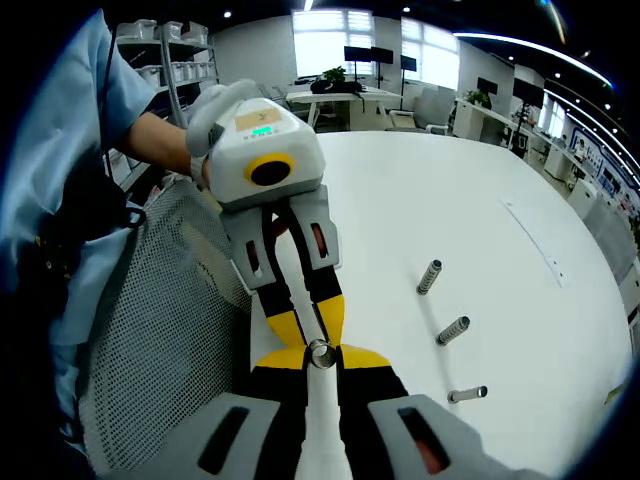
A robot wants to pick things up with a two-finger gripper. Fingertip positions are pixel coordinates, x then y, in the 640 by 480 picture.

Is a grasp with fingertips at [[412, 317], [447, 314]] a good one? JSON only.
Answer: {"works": false, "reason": "slips"}

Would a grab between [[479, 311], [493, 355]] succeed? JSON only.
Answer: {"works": false, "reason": "misses"}

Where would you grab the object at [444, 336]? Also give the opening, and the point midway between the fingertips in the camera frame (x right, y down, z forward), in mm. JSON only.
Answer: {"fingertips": [[448, 312], [455, 353]], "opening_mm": 50, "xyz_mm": [142, 94, 189]}

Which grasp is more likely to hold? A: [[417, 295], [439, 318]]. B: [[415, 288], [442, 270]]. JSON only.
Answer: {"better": "B", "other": "misses"}

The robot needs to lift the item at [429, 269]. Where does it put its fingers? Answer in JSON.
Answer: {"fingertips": [[417, 277], [439, 280]]}

